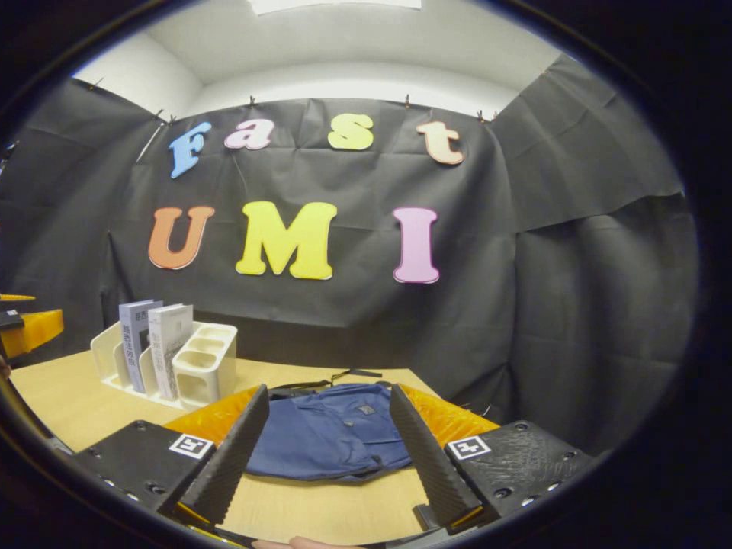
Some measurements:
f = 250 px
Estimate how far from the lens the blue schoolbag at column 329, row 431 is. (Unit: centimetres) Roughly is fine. about 36cm
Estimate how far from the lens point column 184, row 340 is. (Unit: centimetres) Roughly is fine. about 44cm
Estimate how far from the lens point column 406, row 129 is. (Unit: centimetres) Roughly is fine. about 95cm
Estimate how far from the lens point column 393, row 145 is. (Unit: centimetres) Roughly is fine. about 94cm
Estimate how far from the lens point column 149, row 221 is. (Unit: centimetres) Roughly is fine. about 79cm
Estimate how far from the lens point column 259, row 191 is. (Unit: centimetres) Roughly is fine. about 86cm
